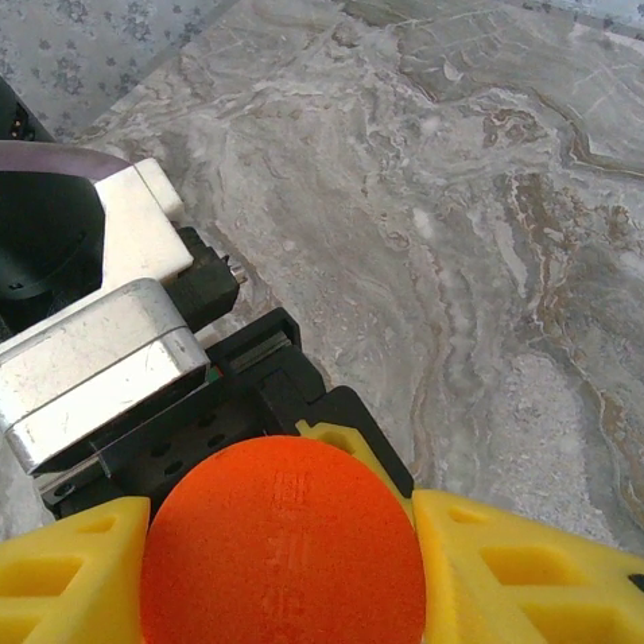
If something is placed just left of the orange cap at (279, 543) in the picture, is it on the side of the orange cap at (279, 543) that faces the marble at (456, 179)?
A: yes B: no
B: no

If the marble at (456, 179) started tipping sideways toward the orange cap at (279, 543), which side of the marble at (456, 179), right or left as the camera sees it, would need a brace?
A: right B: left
B: left

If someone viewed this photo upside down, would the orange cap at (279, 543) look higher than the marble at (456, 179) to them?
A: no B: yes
B: yes

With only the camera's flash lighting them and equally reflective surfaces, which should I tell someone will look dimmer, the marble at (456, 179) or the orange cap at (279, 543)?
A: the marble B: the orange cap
A: the marble

